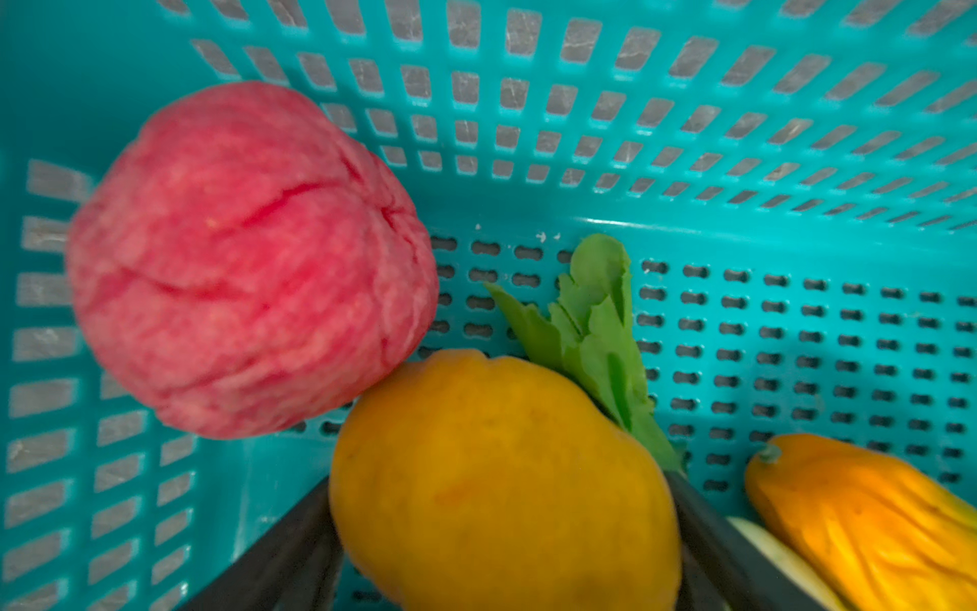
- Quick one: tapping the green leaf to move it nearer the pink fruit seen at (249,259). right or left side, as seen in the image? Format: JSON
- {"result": "right"}
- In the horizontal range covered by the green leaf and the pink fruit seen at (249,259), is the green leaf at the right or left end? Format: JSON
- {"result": "right"}
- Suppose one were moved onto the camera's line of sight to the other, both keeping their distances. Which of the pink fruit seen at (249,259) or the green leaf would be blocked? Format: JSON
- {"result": "the green leaf"}
